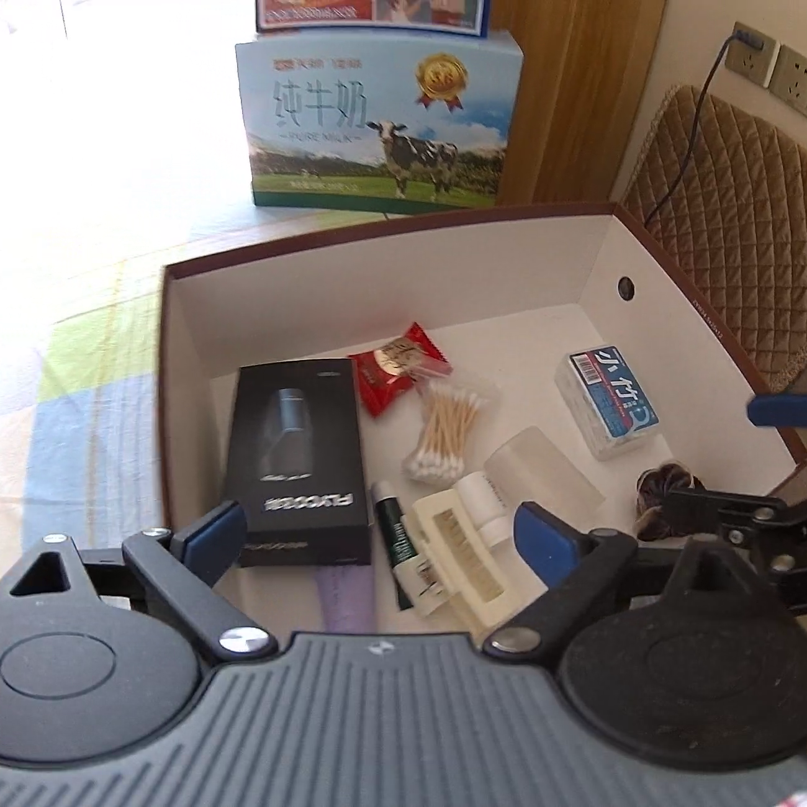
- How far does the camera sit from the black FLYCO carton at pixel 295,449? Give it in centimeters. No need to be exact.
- Close to 26 centimeters.
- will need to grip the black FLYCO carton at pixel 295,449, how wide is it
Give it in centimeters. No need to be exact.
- Looks like 8 centimeters.
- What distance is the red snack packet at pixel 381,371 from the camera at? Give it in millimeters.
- Estimated at 330 millimeters.
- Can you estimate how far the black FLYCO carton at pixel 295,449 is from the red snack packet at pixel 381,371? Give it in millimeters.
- Estimated: 100 millimeters.
